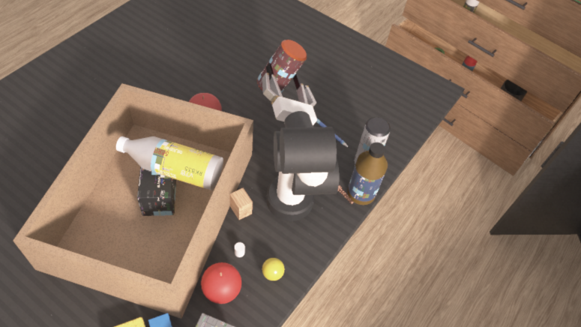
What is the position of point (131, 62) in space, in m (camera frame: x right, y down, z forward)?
(-0.409, -0.259, 1.310)

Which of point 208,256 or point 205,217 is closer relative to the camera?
point 205,217

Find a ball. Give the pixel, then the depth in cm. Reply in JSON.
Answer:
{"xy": [273, 268], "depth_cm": 96.8}

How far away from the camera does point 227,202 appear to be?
1.05m

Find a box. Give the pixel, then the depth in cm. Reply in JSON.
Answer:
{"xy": [156, 193], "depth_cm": 100.4}

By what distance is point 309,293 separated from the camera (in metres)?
1.65

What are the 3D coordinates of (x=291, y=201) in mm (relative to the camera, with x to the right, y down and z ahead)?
(3, 77, 1050)

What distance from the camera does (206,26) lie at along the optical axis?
1414 millimetres

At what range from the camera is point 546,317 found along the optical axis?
1.67 m

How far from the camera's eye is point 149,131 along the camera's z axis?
118.1 cm

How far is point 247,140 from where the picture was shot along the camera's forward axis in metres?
1.07

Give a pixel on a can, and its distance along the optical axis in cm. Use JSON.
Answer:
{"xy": [285, 63], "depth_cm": 113.0}

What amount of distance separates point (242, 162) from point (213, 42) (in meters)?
0.45

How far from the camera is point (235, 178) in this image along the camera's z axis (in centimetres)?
105.8

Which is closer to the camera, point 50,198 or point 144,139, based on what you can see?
point 50,198

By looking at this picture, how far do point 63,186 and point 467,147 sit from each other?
5.207ft

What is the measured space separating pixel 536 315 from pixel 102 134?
4.737 feet

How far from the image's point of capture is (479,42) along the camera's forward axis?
1822 mm

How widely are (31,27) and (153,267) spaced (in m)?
1.75
